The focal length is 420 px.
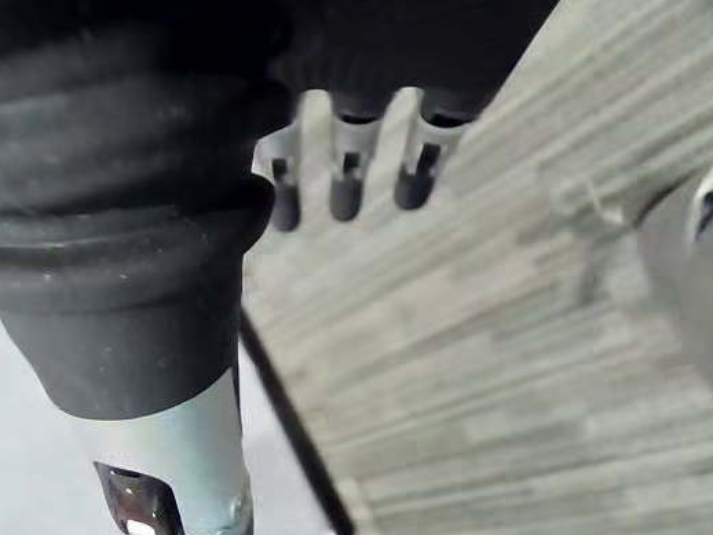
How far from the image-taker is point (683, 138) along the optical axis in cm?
47.5

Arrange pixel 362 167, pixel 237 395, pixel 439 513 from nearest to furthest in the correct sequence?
1. pixel 237 395
2. pixel 362 167
3. pixel 439 513

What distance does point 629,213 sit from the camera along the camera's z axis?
50.6 cm

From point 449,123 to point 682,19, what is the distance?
0.521m

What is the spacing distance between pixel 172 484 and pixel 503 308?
56.6 centimetres

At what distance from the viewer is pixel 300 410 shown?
0.803 meters

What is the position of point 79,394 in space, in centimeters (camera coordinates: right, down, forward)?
(-4.1, 1.9, 5.9)

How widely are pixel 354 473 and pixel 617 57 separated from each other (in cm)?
72.9

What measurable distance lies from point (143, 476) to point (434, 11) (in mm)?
87

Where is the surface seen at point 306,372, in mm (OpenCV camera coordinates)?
(-96, 200, 782)

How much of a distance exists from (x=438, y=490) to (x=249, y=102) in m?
0.746

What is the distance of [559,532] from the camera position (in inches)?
23.36

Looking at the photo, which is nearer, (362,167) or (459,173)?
(362,167)

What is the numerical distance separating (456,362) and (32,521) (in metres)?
0.567

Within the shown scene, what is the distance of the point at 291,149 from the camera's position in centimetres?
13.5

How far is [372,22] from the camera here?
0.063 meters

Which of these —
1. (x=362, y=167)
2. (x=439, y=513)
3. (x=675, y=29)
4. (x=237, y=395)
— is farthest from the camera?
(x=439, y=513)

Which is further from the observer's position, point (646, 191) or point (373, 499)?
point (373, 499)

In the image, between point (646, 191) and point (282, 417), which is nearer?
point (646, 191)

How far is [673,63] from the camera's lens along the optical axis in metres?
0.470

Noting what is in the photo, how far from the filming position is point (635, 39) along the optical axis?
18.96 inches

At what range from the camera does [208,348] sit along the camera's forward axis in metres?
0.064

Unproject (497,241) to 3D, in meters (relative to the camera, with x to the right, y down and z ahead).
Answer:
(0.187, -0.034, 0.579)
